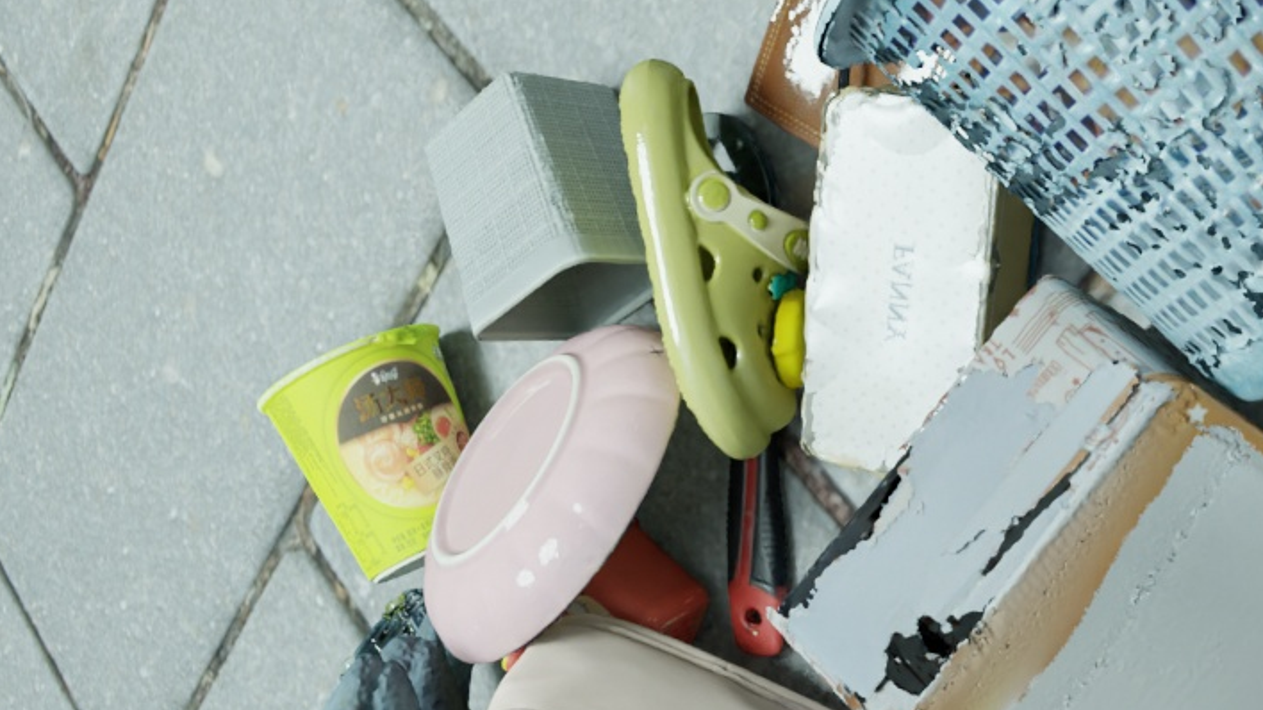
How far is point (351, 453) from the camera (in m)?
0.88
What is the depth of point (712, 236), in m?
0.71
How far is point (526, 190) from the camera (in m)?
0.80
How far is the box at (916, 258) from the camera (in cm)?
70.7
